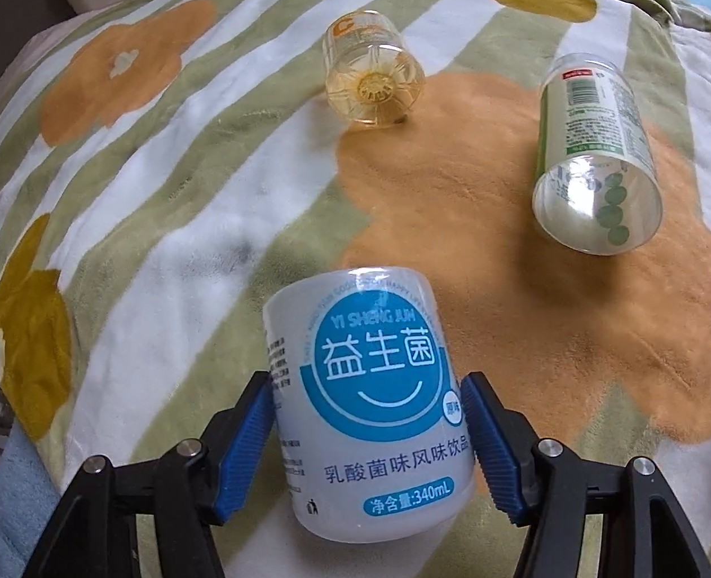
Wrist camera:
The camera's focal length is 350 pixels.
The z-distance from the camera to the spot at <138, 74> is 321 millimetres.
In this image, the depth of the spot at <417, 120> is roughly 195 millimetres.
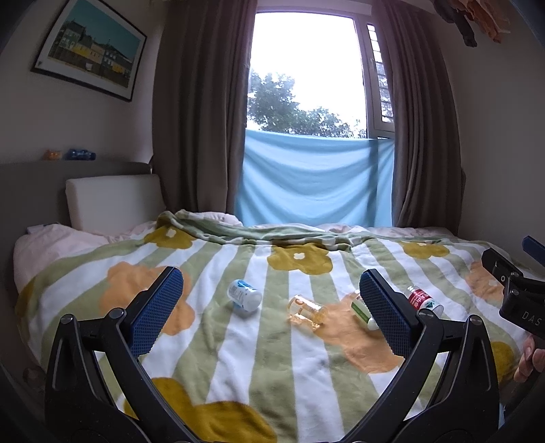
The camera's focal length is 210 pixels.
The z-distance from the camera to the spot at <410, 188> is 1116 millimetres.
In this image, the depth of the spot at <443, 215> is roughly 1131 millimetres.
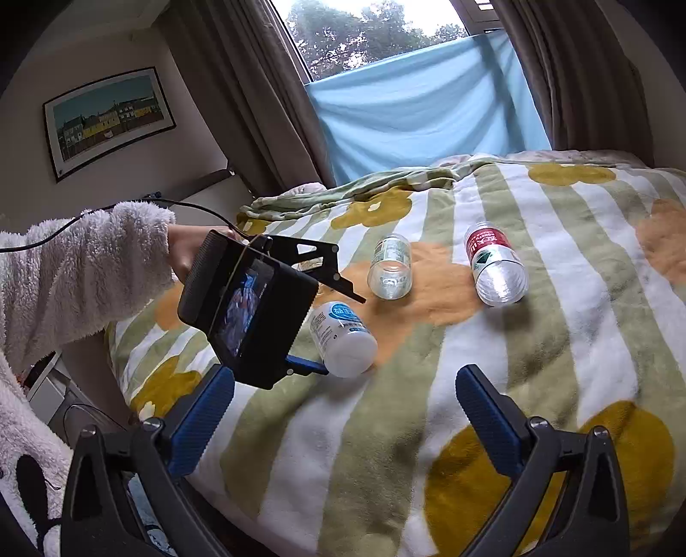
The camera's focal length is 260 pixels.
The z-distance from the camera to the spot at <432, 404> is 199 millimetres.
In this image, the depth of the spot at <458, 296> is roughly 311 millimetres.
